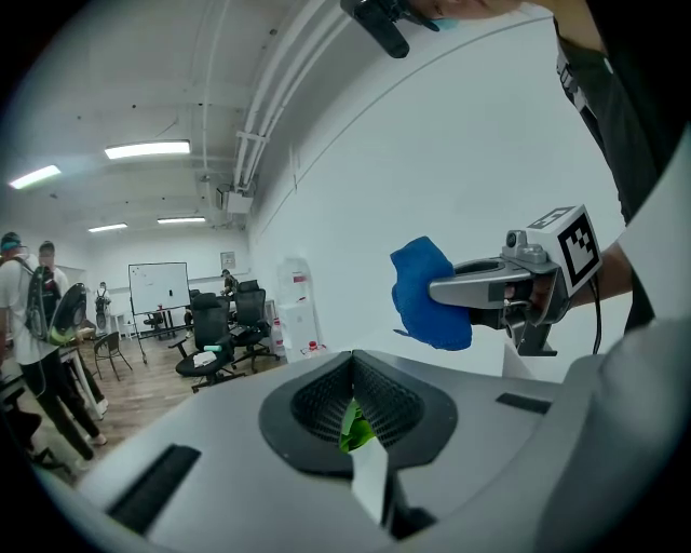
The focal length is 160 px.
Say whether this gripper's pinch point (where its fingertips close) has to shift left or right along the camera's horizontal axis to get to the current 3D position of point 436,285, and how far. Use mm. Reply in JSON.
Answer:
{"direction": "right", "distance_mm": 87}

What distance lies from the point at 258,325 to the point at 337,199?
1904mm

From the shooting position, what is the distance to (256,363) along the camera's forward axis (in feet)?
6.215

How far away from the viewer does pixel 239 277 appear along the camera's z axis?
4.773 m

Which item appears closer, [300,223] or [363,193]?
[363,193]

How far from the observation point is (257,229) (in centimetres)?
344.9

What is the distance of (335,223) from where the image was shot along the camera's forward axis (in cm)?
120.5

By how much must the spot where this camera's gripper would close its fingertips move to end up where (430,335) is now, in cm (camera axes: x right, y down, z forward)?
(9.2, 2.2, 6.6)

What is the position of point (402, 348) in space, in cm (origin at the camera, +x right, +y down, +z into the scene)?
(29.3, 40.4, 79.7)

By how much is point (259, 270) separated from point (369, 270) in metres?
3.511

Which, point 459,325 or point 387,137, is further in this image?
point 387,137

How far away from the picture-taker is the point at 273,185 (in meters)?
2.296

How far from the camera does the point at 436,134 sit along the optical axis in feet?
1.851

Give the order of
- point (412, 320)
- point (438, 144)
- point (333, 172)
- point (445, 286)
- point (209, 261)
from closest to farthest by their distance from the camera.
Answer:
point (445, 286), point (412, 320), point (438, 144), point (333, 172), point (209, 261)

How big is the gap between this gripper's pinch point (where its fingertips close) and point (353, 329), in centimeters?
111.4

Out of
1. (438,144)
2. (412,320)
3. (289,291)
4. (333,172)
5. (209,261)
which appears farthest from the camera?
(209,261)

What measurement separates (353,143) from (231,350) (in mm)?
2140

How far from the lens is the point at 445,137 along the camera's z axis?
0.539 m

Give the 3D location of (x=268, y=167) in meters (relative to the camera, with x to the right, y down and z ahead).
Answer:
(-1.408, -1.877, 2.453)

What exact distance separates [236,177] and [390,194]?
2.614m

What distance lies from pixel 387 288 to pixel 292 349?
3.587 ft

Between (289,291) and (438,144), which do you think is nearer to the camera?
(438,144)

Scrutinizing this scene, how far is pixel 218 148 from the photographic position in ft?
6.432

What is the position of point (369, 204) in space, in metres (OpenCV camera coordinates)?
(0.136, -0.409, 0.931)

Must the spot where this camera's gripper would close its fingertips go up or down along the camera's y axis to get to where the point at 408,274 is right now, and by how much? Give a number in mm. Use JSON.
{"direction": "up", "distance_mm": 51}

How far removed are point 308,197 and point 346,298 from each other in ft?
3.446

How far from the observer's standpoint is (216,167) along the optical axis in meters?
2.275
